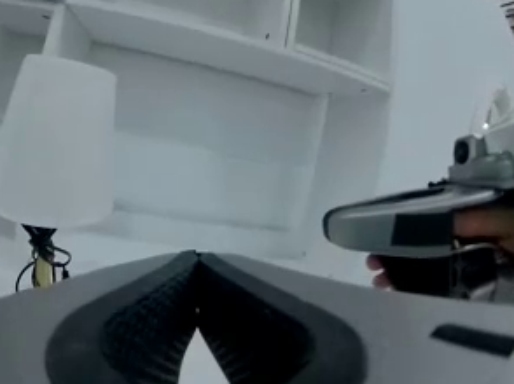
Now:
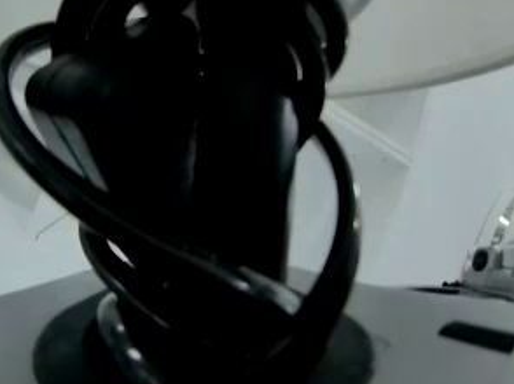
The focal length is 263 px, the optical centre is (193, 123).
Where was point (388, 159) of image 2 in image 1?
[368, 89]
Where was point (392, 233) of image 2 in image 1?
[388, 162]
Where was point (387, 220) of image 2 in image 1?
[380, 151]
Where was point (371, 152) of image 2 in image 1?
[349, 85]
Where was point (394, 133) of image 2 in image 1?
[366, 62]
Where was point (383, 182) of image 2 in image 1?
[367, 113]
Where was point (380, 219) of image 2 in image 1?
[372, 151]
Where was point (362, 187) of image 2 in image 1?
[347, 123]
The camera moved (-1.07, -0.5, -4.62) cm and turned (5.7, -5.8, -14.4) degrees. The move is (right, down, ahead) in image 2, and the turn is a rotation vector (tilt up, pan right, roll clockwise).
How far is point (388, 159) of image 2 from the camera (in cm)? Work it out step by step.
In image 1: (368, 89)
Lens distortion: too large to triangulate
Estimated depth ≈ 55.1 cm
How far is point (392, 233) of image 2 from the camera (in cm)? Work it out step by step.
In image 1: (388, 162)
Lens distortion: too large to triangulate
Estimated depth ≈ 51.1 cm
